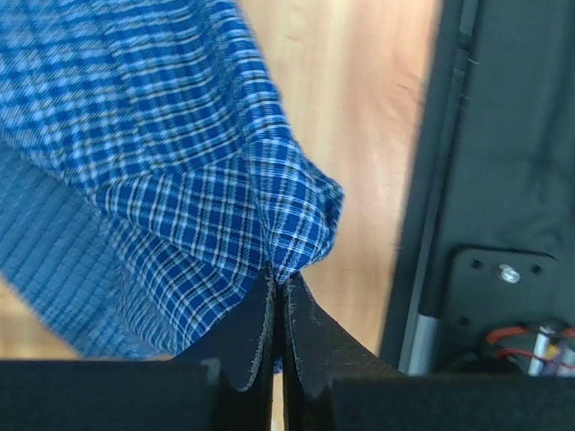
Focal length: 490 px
The depth of the spot at (293, 373) is 72 mm.
A straight line from the spot at (561, 240) to the spot at (120, 276) would be 278 mm long.
The spot at (445, 53) has a depth from the camera of 288 mm.
Along the camera's viewing axis, the spot at (412, 37) is 285 mm out.
